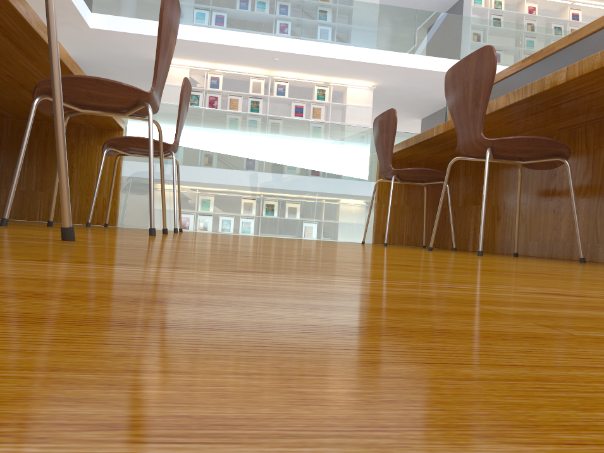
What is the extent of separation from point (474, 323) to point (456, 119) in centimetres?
194

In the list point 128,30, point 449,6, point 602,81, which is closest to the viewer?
point 602,81

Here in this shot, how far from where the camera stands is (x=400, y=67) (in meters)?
8.76

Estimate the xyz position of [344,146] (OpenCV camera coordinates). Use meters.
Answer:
(0.28, -0.52, 3.66)

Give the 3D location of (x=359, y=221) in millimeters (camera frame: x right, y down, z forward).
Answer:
(379, -31, 3689)

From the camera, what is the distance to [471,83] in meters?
1.90

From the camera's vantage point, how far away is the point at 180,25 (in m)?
8.19

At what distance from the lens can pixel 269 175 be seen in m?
3.55

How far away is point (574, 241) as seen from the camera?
233 cm

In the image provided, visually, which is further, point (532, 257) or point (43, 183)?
point (43, 183)

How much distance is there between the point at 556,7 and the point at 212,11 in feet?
22.0

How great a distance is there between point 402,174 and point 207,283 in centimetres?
258

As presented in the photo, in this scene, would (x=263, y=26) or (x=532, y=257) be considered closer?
(x=532, y=257)

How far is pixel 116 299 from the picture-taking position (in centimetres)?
22

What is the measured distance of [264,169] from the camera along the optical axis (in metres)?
3.54

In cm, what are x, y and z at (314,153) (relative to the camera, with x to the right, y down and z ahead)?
(8, -47, 361)

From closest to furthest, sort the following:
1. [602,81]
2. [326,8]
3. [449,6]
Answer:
[602,81], [326,8], [449,6]

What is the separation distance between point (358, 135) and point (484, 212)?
6.57 feet

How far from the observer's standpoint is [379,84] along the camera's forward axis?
386 inches

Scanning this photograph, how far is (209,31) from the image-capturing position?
27.1ft

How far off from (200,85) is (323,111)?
220 cm

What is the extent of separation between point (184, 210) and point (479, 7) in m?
8.74

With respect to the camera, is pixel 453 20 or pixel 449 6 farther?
pixel 449 6
